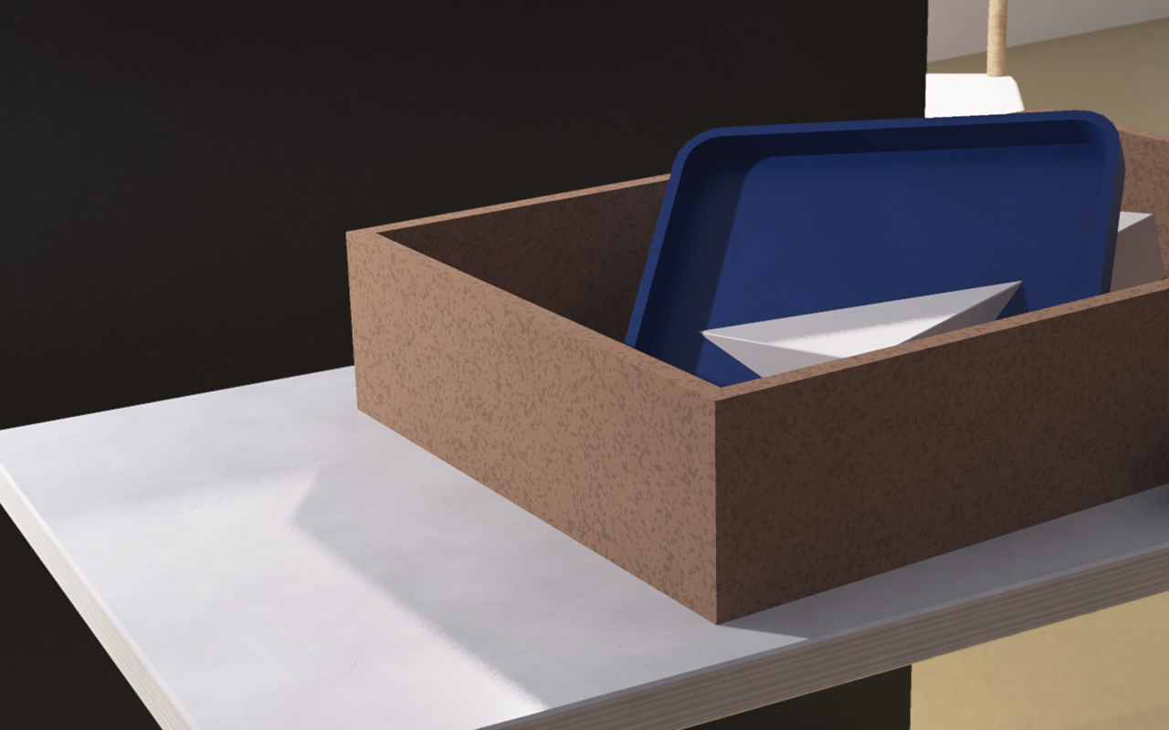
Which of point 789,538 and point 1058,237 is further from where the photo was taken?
point 1058,237

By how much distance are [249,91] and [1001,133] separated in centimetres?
61.1

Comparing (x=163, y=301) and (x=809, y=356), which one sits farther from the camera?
(x=163, y=301)

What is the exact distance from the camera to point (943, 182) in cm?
136.2

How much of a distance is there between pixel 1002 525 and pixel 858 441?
4.94 inches

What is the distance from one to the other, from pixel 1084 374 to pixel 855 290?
20.3cm

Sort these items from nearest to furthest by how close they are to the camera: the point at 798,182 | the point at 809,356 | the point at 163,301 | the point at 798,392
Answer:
the point at 798,392 → the point at 809,356 → the point at 798,182 → the point at 163,301

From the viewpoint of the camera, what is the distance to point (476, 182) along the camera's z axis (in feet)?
5.81

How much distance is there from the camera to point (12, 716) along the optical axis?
1706 mm

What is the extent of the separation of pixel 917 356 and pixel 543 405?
21.2 centimetres

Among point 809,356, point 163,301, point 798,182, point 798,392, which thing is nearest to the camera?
point 798,392

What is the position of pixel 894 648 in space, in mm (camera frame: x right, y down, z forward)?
(157, 144, 1077)

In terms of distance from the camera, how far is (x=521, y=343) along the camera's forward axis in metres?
1.19

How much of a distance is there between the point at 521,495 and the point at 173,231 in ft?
1.81

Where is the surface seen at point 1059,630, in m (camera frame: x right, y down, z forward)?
(0.560, 0.313, 2.504)

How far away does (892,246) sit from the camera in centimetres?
134.6

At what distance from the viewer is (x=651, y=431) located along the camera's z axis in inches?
42.75

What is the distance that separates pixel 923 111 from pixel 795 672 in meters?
1.01

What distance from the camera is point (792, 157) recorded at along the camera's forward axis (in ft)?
4.66

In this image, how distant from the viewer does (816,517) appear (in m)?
1.09

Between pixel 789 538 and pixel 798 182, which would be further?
pixel 798 182

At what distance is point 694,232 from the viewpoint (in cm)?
141.0

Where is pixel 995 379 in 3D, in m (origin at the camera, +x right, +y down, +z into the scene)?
(0.219, 0.008, 1.132)
